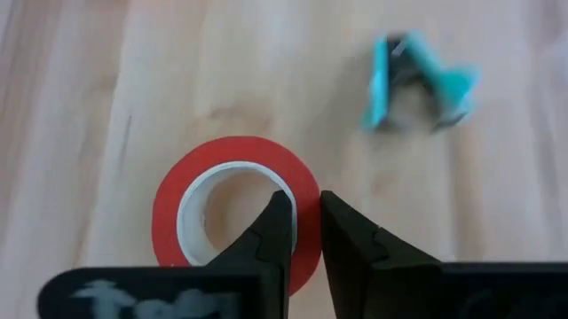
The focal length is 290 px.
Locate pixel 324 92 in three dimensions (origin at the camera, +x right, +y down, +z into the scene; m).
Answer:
(0.021, -0.036, 0.151)

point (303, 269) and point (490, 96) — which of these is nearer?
point (303, 269)

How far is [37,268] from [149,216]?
0.194 feet

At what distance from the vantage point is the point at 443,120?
0.136 metres

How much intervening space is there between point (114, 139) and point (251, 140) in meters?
0.089

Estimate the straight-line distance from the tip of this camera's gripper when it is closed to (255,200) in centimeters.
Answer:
4.0

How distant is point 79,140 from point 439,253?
0.189 metres

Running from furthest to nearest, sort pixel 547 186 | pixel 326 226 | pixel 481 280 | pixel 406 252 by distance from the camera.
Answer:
pixel 547 186 > pixel 326 226 > pixel 406 252 > pixel 481 280

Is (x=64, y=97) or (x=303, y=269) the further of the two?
(x=64, y=97)

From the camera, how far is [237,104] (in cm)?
15.2

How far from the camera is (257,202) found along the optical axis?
141 millimetres

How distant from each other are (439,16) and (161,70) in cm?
15.6

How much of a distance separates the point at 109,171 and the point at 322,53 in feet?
0.421

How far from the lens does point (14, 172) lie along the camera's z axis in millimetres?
150

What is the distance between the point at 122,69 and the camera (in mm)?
160

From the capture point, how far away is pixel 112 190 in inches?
5.74

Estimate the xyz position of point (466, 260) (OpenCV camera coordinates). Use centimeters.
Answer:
(8.3, 4.5, 13.0)

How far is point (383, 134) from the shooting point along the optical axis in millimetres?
145

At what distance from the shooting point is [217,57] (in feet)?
0.521

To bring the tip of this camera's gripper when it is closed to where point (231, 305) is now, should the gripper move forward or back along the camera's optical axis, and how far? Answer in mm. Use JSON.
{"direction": "back", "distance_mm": 73}

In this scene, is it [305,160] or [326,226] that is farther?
[305,160]

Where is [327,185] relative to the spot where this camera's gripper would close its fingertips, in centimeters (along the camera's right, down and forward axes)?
(1.0, -0.6, 3.2)

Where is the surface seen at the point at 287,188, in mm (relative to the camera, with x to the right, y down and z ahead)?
(1, 10, 104)

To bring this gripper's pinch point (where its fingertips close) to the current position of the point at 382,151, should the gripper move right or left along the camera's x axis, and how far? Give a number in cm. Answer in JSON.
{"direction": "right", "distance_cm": 3.8}

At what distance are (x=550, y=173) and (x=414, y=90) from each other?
0.243ft

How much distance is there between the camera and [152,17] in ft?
0.546

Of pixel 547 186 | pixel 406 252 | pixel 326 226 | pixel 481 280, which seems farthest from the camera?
pixel 547 186
